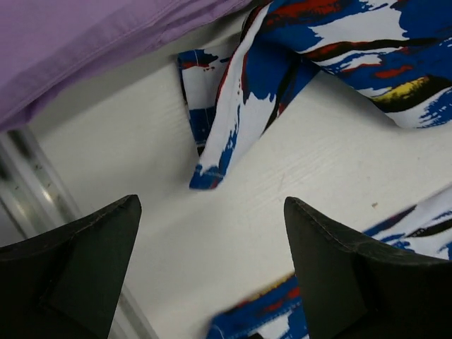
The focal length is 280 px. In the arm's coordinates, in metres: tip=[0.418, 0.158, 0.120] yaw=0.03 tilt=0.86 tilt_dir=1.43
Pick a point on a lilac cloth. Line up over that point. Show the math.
Lilac cloth: at (57, 42)
Going straight down, the gripper lands at: (198, 191)
Offset right in the image ≈ -0.078 m
Offset up in the image ≈ 0.082 m
Image right, in the arm's axes = (cos(yaw), sin(yaw)) = (cos(0.03), sin(0.03)) = (1.000, 0.030)
Image up, in the arm's axes = (-sin(yaw), cos(yaw)) = (-0.030, 1.000)
Move = offset right × image right + offset up × image up = -0.078 × (1.000, 0.030) + 0.082 × (-0.030, 1.000) = (-0.080, 0.080) m
Target = tip + move = (0.418, 0.158) + (-0.080, 0.080) = (0.338, 0.238) m
Length of the move = √((-0.080)² + 0.080²) = 0.113 m
Lined up before the move (within 0.02 m)? 0.113 ≥ 0.02, so no
